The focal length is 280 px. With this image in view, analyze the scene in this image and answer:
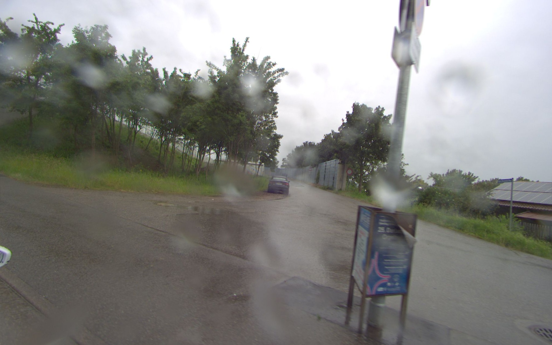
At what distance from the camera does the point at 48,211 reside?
22.3 ft

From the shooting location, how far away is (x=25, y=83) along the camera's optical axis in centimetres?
2493

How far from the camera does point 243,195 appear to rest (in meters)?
17.7

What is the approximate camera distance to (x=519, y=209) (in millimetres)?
21399

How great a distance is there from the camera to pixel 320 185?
1874 inches

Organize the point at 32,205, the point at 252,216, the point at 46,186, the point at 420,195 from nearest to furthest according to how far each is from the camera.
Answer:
the point at 32,205, the point at 252,216, the point at 46,186, the point at 420,195

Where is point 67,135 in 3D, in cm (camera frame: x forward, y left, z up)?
(2901, 2149, 443)

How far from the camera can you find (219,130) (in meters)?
20.4

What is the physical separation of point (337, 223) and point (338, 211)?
172 inches

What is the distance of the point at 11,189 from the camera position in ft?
30.4

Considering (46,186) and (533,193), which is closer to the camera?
(46,186)

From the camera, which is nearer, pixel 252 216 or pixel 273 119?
pixel 252 216

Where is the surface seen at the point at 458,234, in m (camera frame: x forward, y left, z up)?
(12.13, -7.73, -2.24)

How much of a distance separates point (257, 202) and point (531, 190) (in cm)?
2259

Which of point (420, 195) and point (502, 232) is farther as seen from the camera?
point (420, 195)

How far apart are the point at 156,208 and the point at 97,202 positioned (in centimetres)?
171

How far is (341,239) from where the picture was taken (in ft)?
25.9

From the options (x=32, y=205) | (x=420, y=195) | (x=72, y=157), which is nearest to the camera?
(x=32, y=205)

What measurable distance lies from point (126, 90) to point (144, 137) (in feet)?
123

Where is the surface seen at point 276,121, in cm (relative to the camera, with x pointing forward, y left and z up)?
(3214, 6, 638)

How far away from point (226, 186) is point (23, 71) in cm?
2152

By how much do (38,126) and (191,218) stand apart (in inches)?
1231

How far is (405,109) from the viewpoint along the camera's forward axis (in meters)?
3.14
